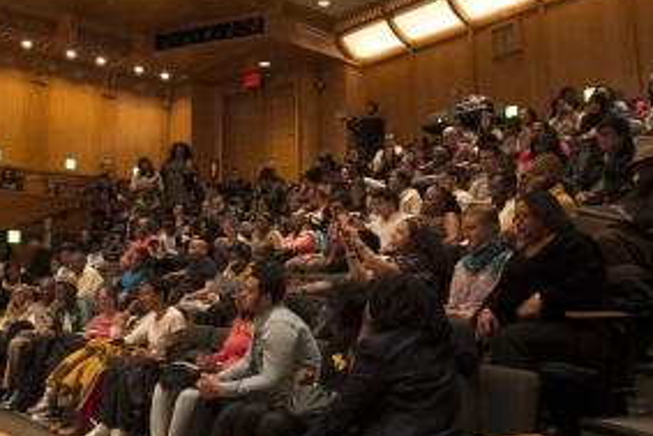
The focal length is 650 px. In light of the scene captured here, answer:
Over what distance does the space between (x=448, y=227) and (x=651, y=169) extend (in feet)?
4.09

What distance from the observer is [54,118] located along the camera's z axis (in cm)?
1135

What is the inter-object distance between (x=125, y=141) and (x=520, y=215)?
10852 mm

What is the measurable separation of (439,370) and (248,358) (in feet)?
3.77

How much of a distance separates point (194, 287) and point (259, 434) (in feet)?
9.79

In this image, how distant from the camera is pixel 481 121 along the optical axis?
801cm

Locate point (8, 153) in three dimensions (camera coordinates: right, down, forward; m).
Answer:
(-5.55, -1.13, 10.73)

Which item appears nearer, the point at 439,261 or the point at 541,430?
the point at 541,430

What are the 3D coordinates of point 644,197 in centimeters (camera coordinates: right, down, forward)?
(160, -11, 349)

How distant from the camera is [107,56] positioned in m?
11.2

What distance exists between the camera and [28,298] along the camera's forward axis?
6.14 meters

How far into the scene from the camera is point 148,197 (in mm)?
9104

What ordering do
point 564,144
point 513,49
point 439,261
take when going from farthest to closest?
1. point 513,49
2. point 564,144
3. point 439,261

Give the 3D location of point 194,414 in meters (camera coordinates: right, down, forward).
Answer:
(-0.59, 0.86, 2.85)

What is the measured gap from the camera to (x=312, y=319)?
377 centimetres

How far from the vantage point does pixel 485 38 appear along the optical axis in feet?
32.4

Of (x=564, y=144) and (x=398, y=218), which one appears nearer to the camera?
(x=398, y=218)

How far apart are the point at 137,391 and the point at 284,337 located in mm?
1491

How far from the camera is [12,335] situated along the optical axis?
18.4ft

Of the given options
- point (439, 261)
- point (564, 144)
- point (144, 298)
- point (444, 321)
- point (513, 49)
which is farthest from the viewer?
point (513, 49)

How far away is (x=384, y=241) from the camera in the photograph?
4557 millimetres

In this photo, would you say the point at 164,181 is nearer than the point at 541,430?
No

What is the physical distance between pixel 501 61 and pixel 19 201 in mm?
7529
